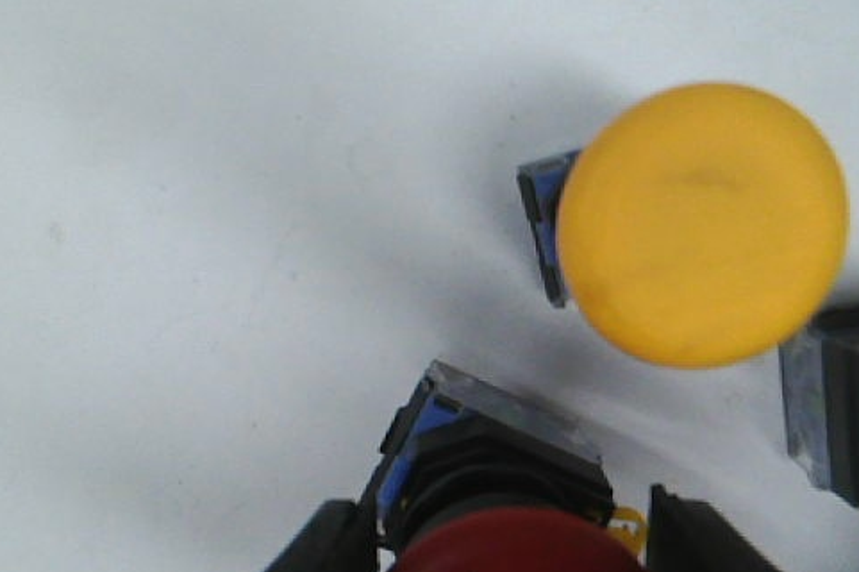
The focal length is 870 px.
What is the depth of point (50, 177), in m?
0.18
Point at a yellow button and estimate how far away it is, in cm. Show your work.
Pixel: (704, 229)
Edge pixels: (571, 292), (835, 160)
Span in the image = sqrt((835 - 571)**2 + (292 - 160)**2) = 295 px
Real span ~ 3.7 cm
Depth = focal length * real span / span in the image = 870 * 3.7 / 295 = 10.9 cm
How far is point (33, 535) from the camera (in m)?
0.19
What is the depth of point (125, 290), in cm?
18.4
